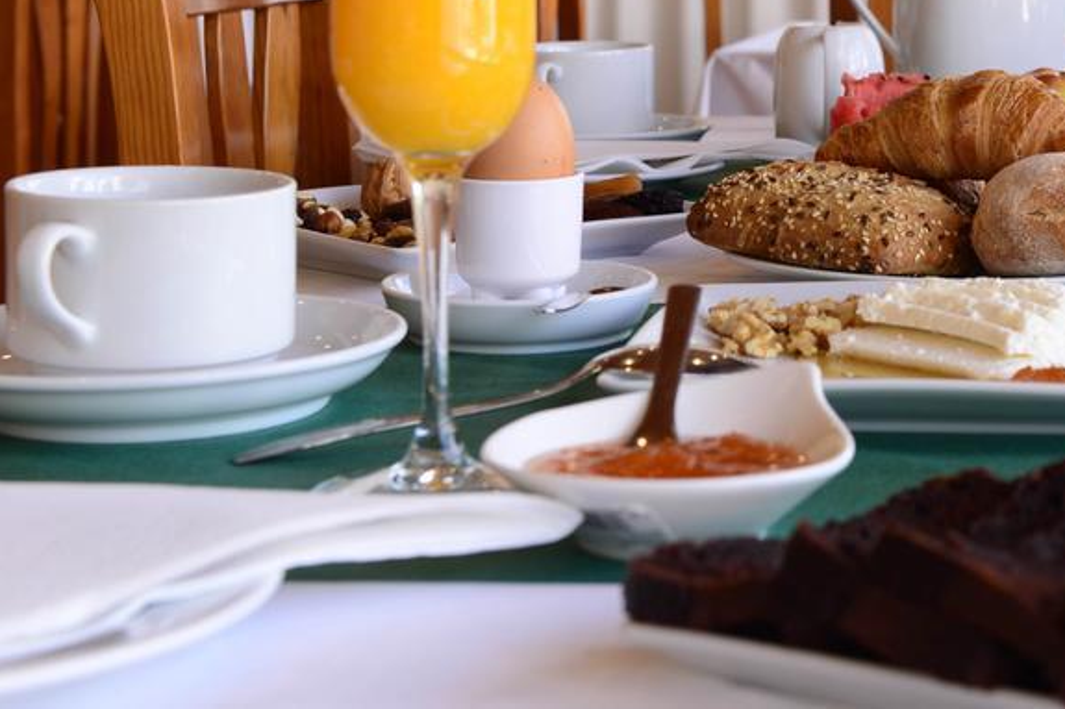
1. Which is the more faraway one, the silver spoon at (519, 398) or the bread slice at (1049, 548)?
silver spoon
2. Looking at this photo, what's the depth of the white plate at (1008, 398), in cm? Leave out the unit.
81.2
